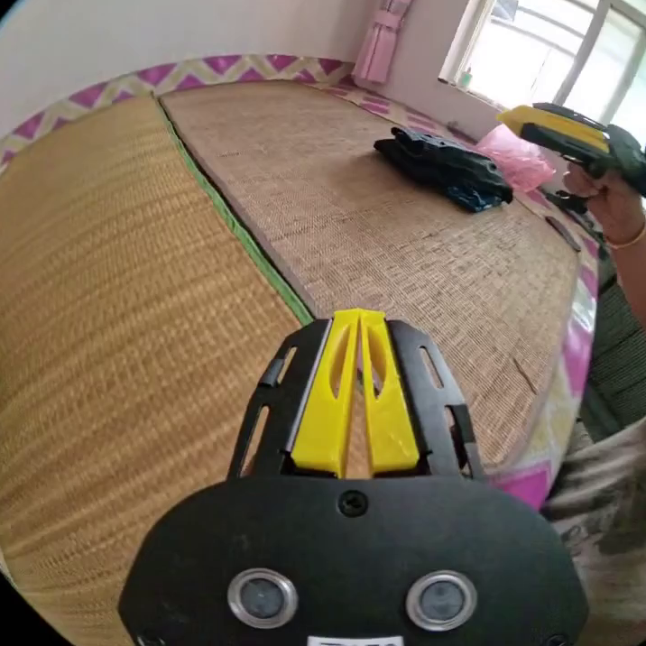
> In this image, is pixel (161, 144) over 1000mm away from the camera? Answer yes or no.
No
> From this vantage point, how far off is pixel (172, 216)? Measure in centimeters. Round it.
35cm
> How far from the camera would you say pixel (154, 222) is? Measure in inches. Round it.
13in
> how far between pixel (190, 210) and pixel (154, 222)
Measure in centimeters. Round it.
6cm
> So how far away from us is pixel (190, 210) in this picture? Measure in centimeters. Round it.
36cm
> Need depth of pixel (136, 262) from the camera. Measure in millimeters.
295mm
